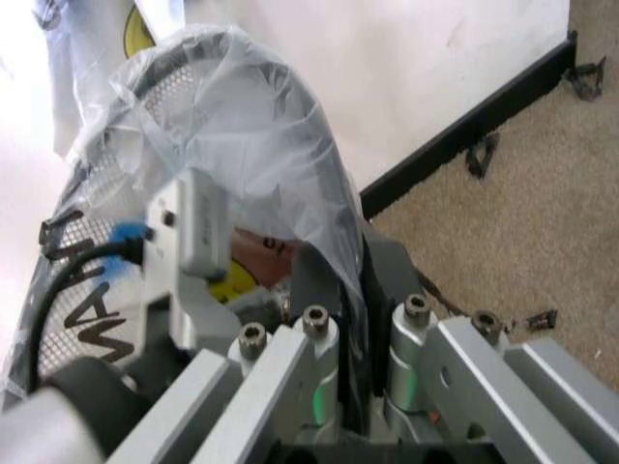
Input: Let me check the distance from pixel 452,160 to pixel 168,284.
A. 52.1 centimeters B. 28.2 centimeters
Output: A
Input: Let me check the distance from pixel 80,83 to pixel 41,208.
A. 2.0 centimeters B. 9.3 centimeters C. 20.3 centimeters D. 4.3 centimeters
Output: C
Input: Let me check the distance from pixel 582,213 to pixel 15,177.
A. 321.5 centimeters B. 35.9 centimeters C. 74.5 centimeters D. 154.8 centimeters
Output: C
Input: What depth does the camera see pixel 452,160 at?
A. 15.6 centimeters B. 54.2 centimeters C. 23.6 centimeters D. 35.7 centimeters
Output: B
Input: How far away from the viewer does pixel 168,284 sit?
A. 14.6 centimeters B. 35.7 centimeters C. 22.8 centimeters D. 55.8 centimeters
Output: A
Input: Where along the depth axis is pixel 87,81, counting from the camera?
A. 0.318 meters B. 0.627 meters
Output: A
